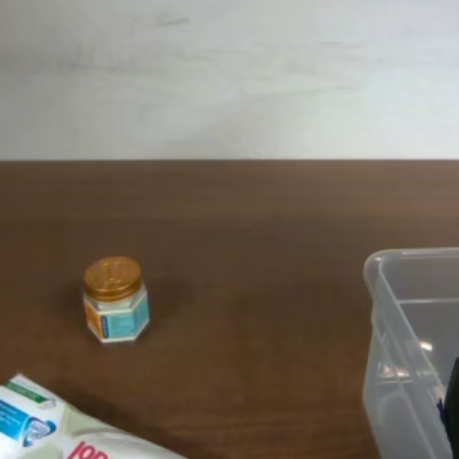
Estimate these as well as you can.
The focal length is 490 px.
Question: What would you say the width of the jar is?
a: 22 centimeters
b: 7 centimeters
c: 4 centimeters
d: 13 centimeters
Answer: c

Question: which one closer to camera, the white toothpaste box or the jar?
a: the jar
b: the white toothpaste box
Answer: b

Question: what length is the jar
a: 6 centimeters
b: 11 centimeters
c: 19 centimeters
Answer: a

